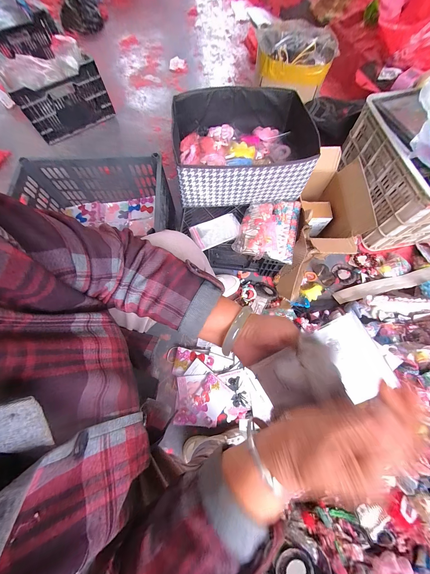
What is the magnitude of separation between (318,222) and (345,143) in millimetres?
414

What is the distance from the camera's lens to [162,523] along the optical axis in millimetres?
201

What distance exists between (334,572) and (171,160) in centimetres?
161.5

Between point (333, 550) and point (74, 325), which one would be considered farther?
point (333, 550)

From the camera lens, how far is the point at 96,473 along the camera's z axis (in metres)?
0.183

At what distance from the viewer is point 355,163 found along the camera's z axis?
729mm

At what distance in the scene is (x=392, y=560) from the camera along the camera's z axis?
0.521m

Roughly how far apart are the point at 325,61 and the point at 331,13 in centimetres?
71.8

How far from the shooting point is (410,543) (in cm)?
54.2

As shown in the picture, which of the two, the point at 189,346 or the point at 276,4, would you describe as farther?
the point at 276,4

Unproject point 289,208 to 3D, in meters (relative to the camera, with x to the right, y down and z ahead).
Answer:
(0.253, -0.268, 0.709)

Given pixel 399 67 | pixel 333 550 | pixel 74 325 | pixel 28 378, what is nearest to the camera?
pixel 28 378

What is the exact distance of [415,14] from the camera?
0.850 m

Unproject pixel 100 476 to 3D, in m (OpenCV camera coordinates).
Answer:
(-0.101, 0.166, 0.183)

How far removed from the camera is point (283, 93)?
0.687 m

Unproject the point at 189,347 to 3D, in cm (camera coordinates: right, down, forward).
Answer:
(-9.4, 21.8, 75.7)

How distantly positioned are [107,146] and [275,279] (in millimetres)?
1225

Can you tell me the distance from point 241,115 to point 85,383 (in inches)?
36.08

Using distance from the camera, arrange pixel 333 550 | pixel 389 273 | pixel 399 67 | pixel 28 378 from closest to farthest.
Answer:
pixel 28 378 < pixel 333 550 < pixel 389 273 < pixel 399 67

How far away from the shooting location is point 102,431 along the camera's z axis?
0.201 meters

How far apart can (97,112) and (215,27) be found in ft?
4.039

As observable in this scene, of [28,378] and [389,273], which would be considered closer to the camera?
[28,378]

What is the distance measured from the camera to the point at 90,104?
113.0cm
